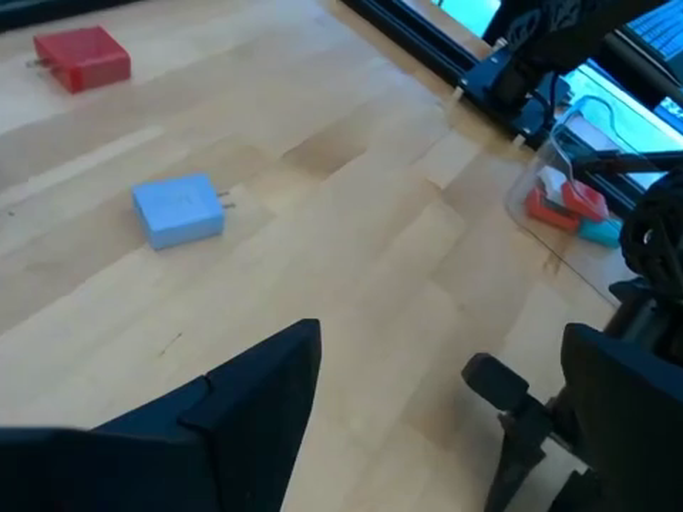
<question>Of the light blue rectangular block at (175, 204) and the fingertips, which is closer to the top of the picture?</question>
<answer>The light blue rectangular block at (175, 204)</answer>
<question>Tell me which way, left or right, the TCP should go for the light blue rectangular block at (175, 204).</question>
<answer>Left</answer>
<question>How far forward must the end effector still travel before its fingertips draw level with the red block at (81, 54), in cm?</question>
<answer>About 33.2cm</answer>
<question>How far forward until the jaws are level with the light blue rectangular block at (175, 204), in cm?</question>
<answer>About 24.7cm</answer>
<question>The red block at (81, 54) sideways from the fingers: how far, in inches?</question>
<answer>Left: 11.1in</answer>
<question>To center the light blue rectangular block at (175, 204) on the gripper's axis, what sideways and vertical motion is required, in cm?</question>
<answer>Left: 18.0cm, down: 2.4cm</answer>
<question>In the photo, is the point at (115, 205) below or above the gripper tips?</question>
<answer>Above</answer>
